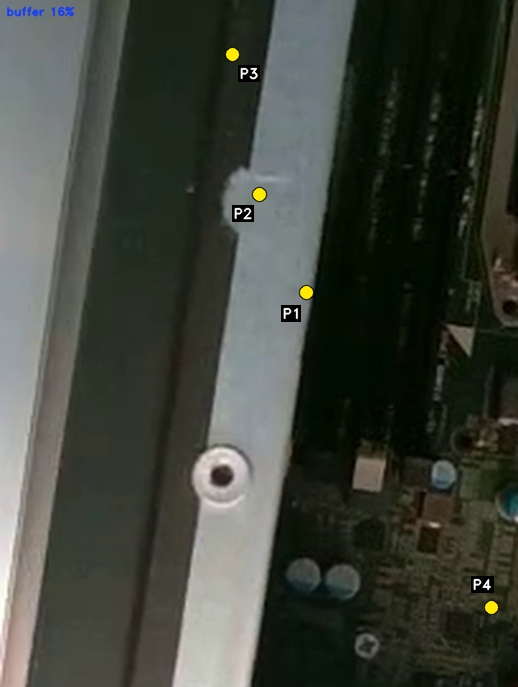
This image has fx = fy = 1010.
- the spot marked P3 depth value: 8.6 centimetres
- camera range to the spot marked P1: 8.6 centimetres
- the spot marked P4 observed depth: 23.7 centimetres
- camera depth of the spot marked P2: 8.6 centimetres
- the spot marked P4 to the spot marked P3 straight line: 18.3 centimetres
